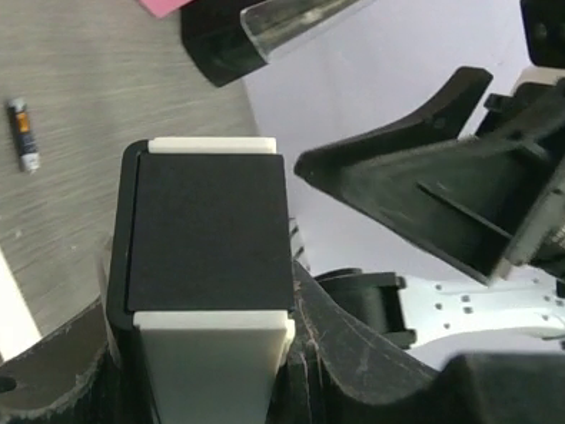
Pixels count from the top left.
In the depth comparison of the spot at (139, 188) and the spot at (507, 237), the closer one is the spot at (139, 188).
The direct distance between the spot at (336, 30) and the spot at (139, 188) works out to 75.8 cm.
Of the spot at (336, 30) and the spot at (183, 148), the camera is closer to the spot at (183, 148).
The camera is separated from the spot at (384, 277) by 54.4 cm.
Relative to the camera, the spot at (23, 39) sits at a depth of 36.8 cm.
